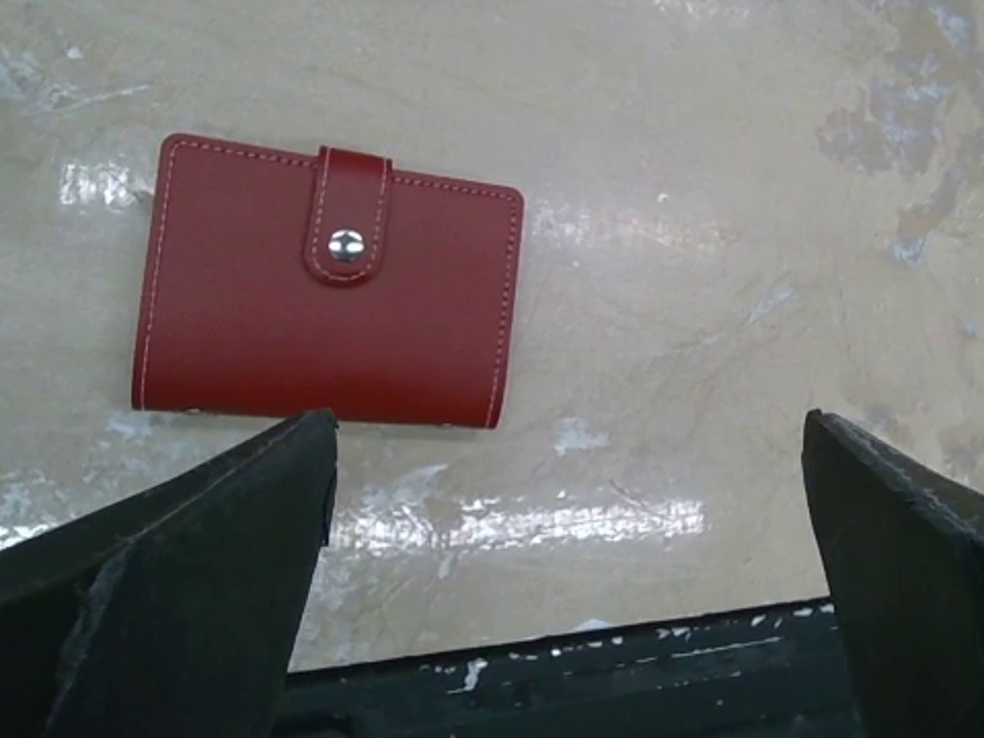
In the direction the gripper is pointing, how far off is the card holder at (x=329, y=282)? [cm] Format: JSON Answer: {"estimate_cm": 7.7}
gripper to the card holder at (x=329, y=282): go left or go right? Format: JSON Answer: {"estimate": "left"}
